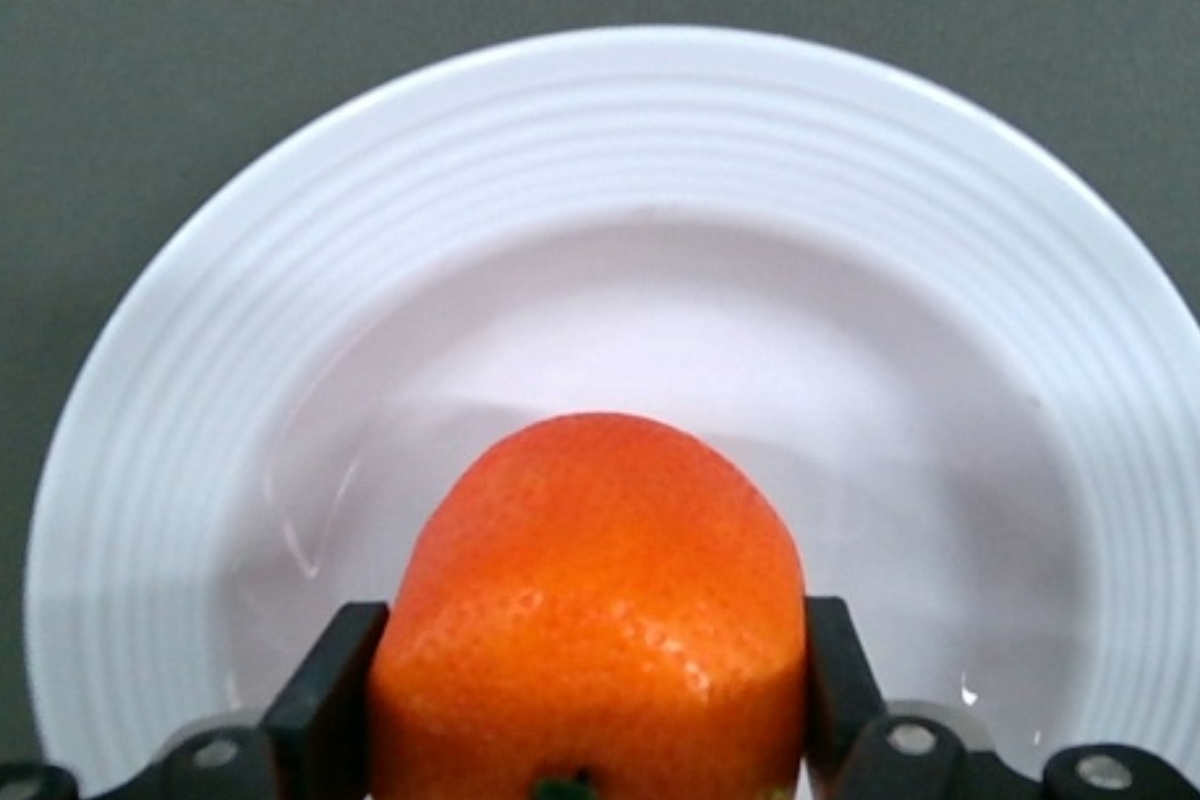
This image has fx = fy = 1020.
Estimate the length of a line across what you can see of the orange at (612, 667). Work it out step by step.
True span ≈ 5.8 cm
Endpoints: (372, 667), (803, 667)
Span in the image = 803 − 372 = 431 px
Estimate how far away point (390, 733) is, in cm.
13.0
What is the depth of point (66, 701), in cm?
17.8
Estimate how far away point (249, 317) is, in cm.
17.0
